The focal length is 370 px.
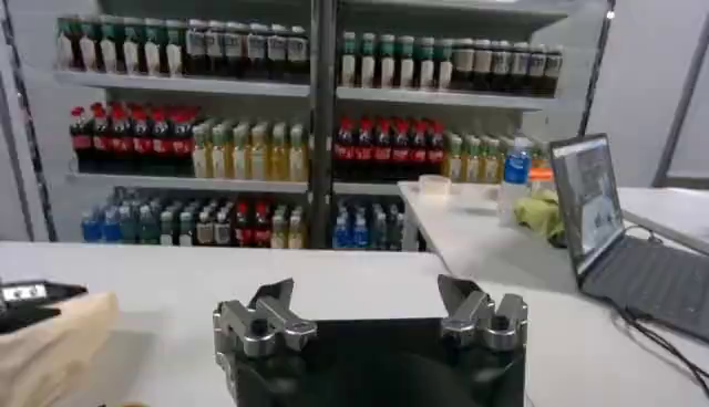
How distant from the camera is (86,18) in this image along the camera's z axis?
1260mm

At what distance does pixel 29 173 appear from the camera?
1.930 meters

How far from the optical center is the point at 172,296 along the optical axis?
20.41 inches

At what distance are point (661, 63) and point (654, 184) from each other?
688mm

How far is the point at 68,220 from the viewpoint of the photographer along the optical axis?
156.9cm

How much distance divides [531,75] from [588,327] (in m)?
1.175

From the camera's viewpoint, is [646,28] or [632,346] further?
[646,28]

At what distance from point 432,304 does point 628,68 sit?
6.979ft

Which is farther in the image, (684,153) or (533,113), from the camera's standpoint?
(684,153)

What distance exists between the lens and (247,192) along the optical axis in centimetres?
158.8

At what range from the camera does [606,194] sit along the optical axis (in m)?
0.771

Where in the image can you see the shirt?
[44,343]

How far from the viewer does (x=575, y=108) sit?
4.477 feet

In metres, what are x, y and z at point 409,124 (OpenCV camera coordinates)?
(0.202, -0.348, 1.475)

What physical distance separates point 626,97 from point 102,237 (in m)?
2.632

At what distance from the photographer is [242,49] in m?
1.323

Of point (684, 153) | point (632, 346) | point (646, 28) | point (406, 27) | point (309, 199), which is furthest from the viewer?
point (684, 153)

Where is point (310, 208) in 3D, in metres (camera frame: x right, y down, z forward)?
(-0.183, -0.009, 1.396)
